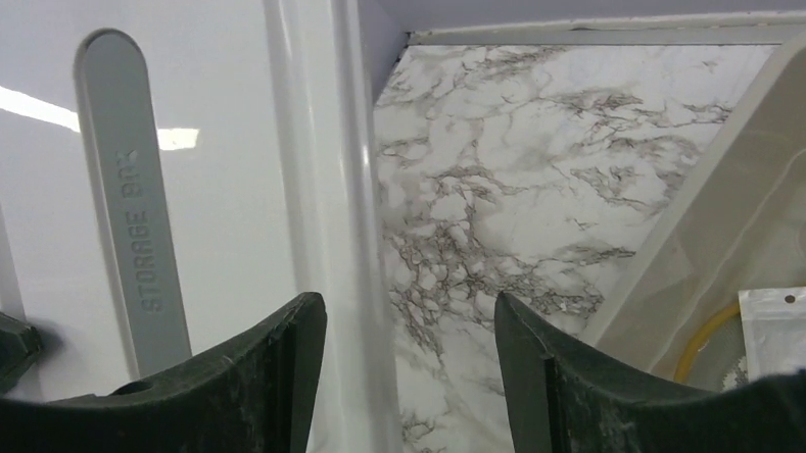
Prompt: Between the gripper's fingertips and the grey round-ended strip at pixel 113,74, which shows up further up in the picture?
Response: The grey round-ended strip at pixel 113,74.

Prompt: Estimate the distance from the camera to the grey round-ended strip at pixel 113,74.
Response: Approx. 0.186 m.

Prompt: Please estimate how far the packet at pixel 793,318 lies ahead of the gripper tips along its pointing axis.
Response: Approx. 0.075 m.

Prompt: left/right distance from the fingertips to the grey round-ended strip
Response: 0.127 m left.

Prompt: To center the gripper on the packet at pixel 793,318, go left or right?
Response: Right.

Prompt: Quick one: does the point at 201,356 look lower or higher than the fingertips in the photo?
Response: Lower.

